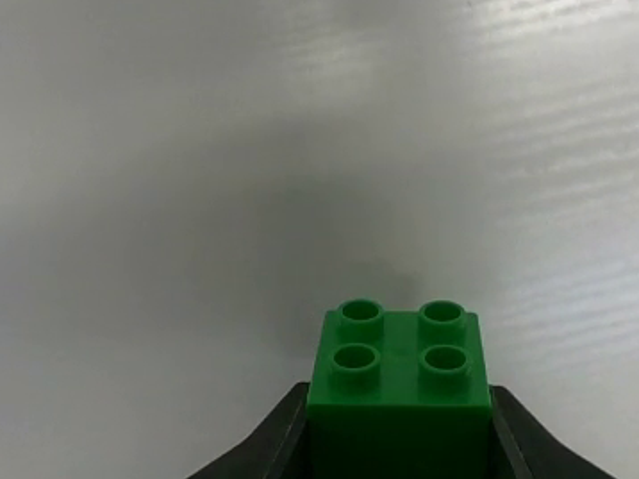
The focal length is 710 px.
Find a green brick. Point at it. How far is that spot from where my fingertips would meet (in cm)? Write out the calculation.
Where the fingertips would meet: at (399, 400), depth ≈ 14.9 cm
Green brick: at (397, 392), depth ≈ 12.1 cm
Ahead = object depth − fingertip depth = 12.1 − 14.9 = -2.8 cm
Right of the fingertips ≈ 0.0 cm
Down from the fingertips ≈ -0.5 cm
Straight-line distance = √(ahead² + right² + down²) = √((-2.8)² + 0.0² + (-0.5)²) = 2.8 cm
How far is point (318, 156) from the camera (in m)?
0.164
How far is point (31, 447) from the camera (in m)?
0.192
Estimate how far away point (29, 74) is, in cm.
15.6
